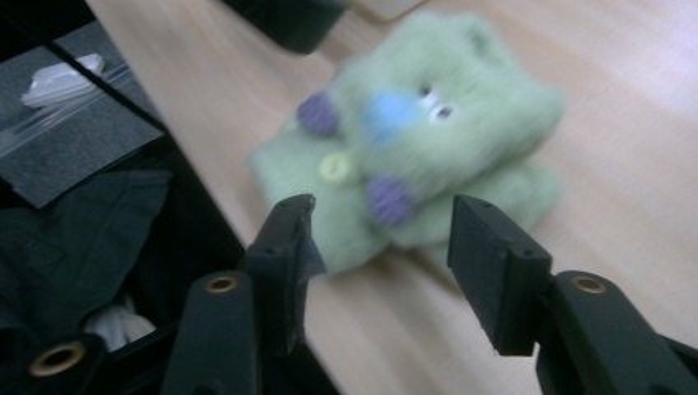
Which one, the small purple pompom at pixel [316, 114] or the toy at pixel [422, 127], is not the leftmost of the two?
the toy
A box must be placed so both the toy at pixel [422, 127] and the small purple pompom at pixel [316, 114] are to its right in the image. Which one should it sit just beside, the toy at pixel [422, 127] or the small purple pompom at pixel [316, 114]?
the small purple pompom
